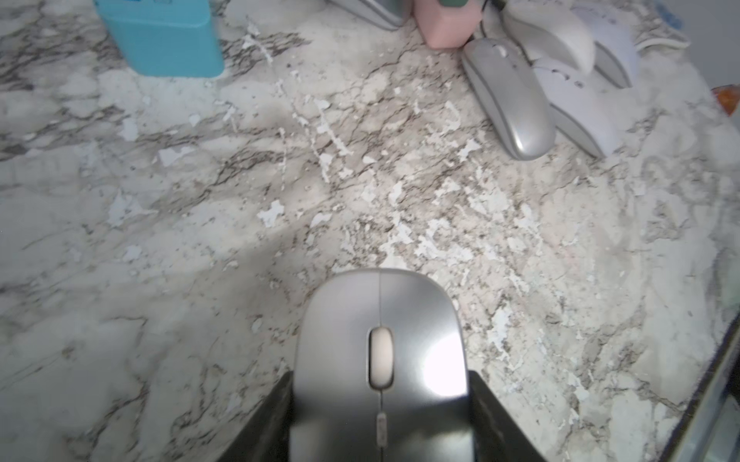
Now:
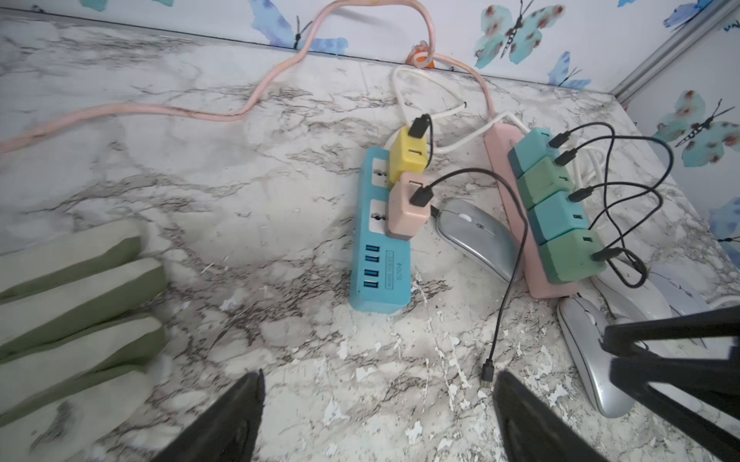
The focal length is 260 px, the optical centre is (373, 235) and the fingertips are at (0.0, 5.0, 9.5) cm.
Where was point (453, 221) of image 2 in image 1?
out of view
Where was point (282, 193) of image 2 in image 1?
out of view
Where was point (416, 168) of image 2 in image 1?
out of view
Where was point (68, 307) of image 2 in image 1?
out of view
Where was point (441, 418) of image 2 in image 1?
[312, 192]
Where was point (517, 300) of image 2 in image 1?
[409, 54]
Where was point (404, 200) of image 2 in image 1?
out of view
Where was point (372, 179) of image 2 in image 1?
out of view
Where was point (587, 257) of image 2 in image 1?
out of view
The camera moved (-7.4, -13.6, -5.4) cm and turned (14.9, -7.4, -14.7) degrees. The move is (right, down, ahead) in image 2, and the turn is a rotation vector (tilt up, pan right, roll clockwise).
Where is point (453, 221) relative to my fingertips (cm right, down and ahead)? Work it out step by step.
Match in image 1: out of view, so can't triangulate
Estimated depth ≈ 29.6 cm
Right of the camera ≈ 9.2 cm
Down from the camera ≈ -1.4 cm
Offset = (right, down, depth) - fingertips = (9.2, -1.4, 29.6) - (0.0, 5.0, 9.5) = (9.2, -6.4, 20.1) cm
Would the fingertips close on that exact spot? no
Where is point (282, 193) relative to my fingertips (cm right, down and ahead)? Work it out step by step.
Match in image 1: out of view, so can't triangulate
Estimated depth ≈ 26.6 cm
Right of the camera ≈ -9.3 cm
Down from the camera ≈ -4.0 cm
Offset = (right, down, depth) - fingertips = (-9.3, -4.0, 26.6) - (0.0, 5.0, 9.5) = (-9.3, -9.0, 17.1) cm
Would the fingertips close on that exact spot? no
